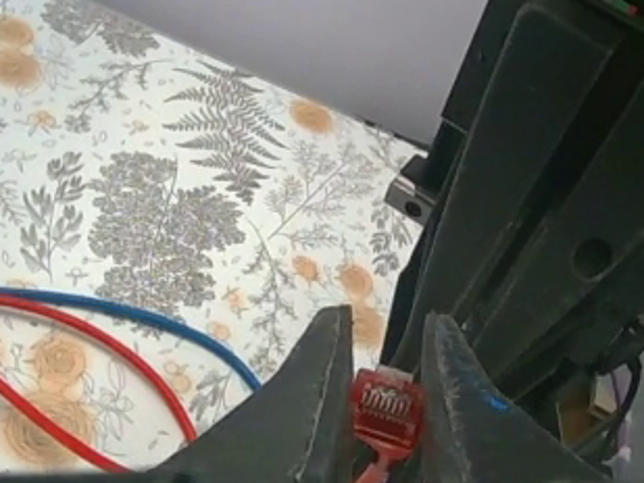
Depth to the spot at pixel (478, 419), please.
0.09 metres
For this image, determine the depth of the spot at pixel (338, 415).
0.10 metres
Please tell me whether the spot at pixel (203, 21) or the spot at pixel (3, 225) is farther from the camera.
the spot at pixel (203, 21)
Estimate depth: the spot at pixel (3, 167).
0.53 metres
